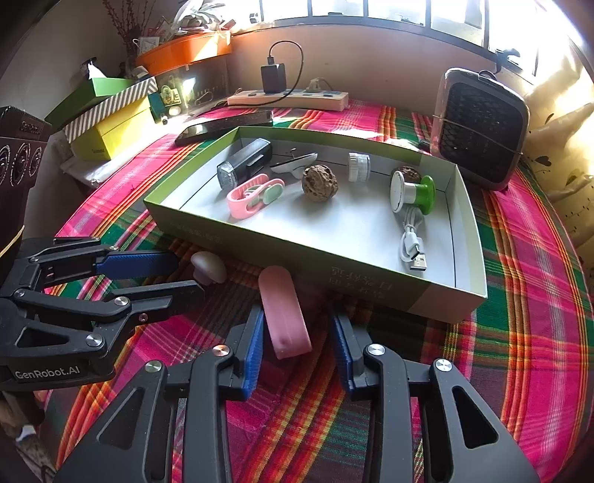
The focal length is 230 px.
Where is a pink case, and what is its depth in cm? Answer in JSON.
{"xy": [287, 329], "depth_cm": 10.1}
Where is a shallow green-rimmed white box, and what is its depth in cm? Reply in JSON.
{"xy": [341, 243], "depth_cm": 15.9}
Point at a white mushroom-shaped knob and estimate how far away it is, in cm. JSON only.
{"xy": [209, 269], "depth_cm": 12.6}
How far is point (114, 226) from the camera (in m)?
0.196
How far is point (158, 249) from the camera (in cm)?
16.9
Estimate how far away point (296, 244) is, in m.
0.113
